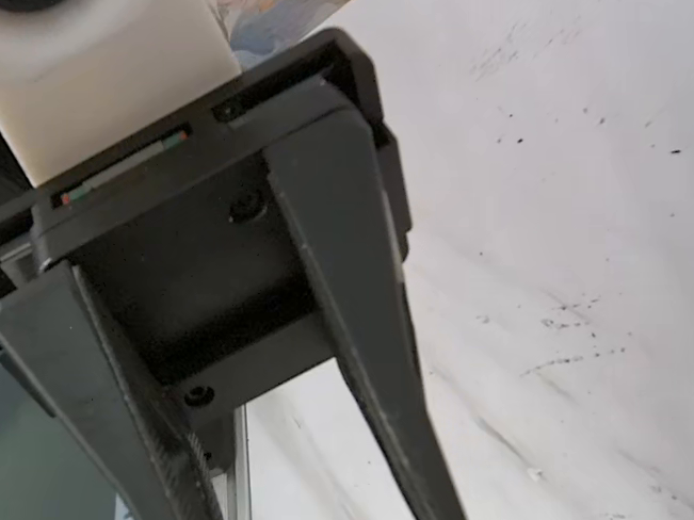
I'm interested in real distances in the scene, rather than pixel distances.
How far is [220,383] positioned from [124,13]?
0.087m

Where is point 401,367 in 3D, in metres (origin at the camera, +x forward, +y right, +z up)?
(0.122, 0.008, -0.017)

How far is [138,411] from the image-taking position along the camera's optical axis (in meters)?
0.122

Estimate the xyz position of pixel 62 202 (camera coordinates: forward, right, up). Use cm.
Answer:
(14.8, -6.3, 1.2)

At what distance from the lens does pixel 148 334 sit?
6.27 inches

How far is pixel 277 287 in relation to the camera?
169 millimetres

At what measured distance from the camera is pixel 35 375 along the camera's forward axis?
0.122 m

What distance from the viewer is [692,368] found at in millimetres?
350

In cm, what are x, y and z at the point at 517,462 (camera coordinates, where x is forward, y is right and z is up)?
(36.8, 7.8, -9.4)

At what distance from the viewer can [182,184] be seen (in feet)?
0.460

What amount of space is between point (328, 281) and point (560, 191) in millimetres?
328

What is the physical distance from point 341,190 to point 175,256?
0.127 feet

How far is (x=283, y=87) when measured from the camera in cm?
15.7

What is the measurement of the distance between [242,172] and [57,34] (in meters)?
0.045

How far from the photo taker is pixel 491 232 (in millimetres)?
445

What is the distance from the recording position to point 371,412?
12.1 centimetres
